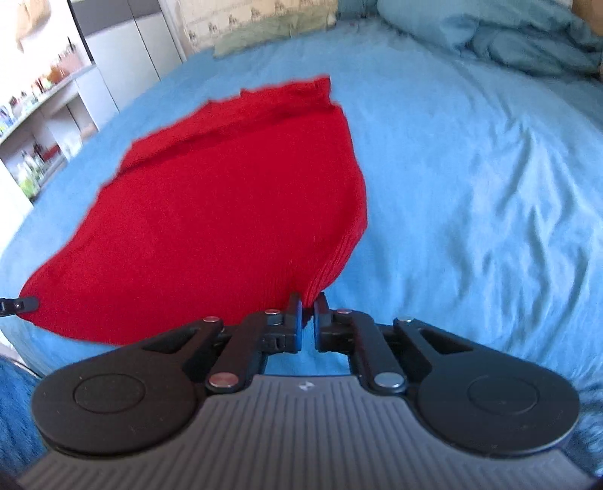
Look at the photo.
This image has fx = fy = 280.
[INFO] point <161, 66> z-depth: 141.7 centimeters.
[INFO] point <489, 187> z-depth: 25.0 centimeters.
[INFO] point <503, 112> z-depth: 33.0 centimeters.
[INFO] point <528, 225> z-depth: 20.3 centimeters.
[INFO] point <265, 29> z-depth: 111.6 centimeters.
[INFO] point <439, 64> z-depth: 51.7 centimeters.
